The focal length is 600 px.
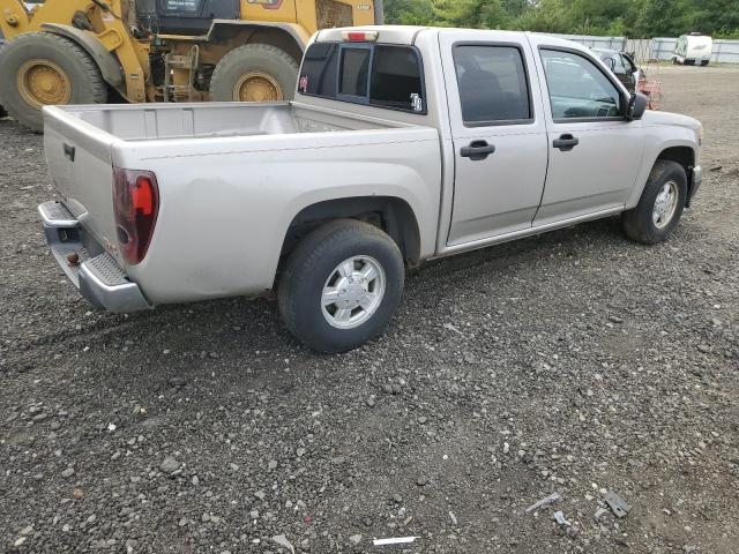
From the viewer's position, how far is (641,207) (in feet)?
18.0

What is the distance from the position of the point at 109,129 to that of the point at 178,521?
296 centimetres

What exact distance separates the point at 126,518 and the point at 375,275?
1877mm

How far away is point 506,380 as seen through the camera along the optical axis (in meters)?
3.52

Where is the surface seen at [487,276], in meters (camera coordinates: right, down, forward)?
(0.96, 0.00, 4.91)

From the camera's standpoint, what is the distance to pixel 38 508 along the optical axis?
8.34ft

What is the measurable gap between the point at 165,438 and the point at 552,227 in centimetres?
327

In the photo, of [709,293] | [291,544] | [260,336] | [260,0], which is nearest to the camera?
[291,544]

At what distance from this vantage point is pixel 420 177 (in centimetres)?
366

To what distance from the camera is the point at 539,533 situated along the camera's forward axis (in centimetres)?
252

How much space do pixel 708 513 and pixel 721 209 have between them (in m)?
5.35

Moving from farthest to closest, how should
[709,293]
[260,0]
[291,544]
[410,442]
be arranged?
[260,0], [709,293], [410,442], [291,544]

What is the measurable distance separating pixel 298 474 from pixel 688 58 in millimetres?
47227

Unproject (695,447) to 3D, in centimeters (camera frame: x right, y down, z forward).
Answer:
(165, 86, 304)

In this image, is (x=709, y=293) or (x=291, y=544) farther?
(x=709, y=293)

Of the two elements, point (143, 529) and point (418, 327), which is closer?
point (143, 529)

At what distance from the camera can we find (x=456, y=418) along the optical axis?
10.5 ft

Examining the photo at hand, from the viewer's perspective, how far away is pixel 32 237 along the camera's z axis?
5.32 m

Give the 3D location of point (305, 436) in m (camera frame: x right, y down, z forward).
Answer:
(-0.32, 0.80, 3.03)

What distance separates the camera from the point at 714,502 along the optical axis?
2709mm

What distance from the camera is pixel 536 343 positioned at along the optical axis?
393 centimetres

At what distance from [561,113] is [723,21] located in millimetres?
67476

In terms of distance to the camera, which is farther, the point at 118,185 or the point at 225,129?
the point at 225,129
